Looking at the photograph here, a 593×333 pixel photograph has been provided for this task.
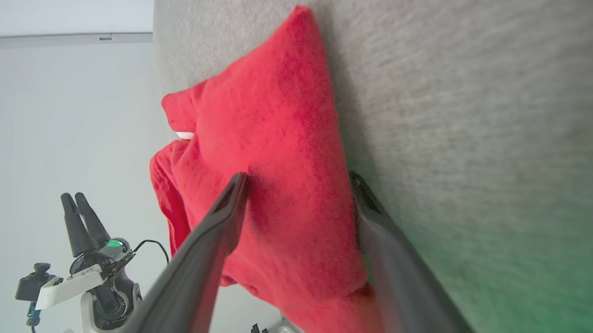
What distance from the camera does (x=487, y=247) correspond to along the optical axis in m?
0.065

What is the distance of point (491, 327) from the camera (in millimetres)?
71

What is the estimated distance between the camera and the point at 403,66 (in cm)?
6.7

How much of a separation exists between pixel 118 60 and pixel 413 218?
1047 millimetres

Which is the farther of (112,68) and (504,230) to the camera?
(112,68)

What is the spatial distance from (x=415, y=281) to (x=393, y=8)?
0.071 meters

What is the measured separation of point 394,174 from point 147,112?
3.208ft

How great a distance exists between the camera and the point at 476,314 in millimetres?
74

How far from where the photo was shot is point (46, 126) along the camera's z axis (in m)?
0.707

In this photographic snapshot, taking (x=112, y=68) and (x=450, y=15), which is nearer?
(x=450, y=15)

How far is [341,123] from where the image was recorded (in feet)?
0.301

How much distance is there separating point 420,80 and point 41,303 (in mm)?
437

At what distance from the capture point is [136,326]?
2.10 inches

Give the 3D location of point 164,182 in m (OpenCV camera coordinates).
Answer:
(-0.123, 0.015, 0.229)

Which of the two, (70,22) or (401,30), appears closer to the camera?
(401,30)

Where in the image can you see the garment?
(269, 108)

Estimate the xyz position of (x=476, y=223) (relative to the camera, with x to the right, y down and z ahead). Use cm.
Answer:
(4.8, 1.5, 6.5)

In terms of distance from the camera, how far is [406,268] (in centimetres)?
6.6
